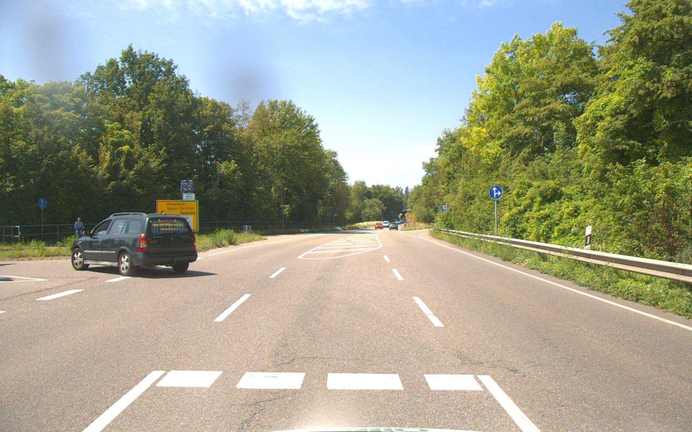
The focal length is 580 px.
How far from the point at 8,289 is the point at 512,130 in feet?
86.9

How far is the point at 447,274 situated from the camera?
15.2m

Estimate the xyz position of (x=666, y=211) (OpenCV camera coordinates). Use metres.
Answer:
(7.93, -0.02, 14.67)

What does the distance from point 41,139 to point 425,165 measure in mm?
38535

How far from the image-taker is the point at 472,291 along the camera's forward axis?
11970 mm

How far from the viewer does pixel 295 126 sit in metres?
73.2

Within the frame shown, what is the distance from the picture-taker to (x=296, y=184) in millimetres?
73345

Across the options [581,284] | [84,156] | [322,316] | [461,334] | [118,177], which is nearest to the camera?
[461,334]

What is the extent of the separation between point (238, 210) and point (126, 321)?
5299 cm

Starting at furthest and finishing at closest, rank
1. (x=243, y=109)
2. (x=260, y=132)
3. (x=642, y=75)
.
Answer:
(x=260, y=132), (x=243, y=109), (x=642, y=75)

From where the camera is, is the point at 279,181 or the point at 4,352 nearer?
the point at 4,352

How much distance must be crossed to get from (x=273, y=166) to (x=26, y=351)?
220 feet

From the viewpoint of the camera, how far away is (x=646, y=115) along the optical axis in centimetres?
2185

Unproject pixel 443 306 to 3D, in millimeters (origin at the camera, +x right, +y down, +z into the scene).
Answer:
(1565, 1519, 9878)

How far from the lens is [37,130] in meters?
36.1

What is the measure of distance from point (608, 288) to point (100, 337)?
9.65m

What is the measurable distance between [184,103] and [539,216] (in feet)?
111

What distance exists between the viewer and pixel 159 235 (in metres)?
13.9

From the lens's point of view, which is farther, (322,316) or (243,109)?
(243,109)

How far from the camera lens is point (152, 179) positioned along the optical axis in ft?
147

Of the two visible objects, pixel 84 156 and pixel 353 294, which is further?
pixel 84 156

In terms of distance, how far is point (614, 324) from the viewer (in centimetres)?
845

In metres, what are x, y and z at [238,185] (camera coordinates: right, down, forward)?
(-11.09, -2.51, 56.86)
